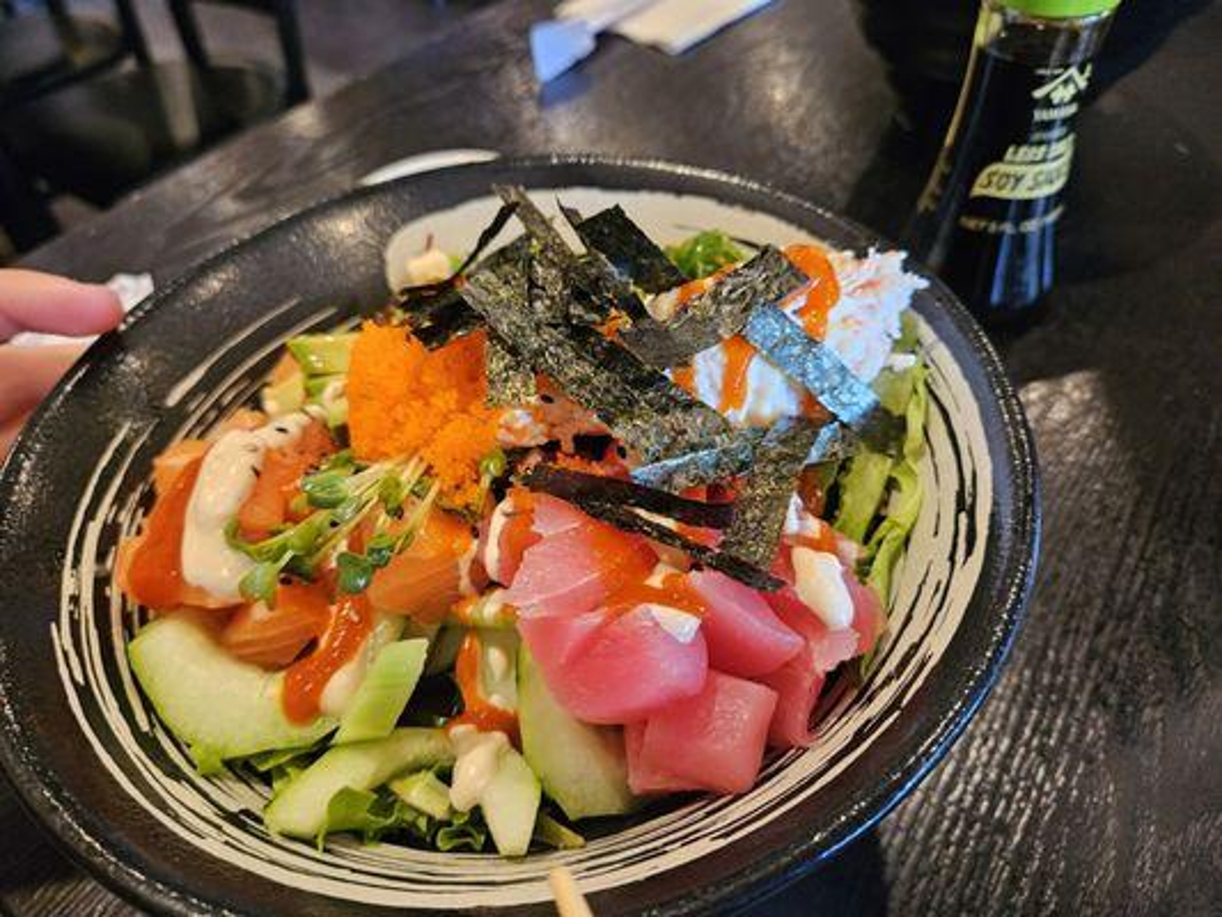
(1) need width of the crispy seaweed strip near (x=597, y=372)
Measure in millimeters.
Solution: ~15 mm
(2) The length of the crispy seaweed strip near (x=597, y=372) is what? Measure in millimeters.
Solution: ~65 mm
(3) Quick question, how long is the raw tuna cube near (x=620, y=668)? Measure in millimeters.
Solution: ~34 mm
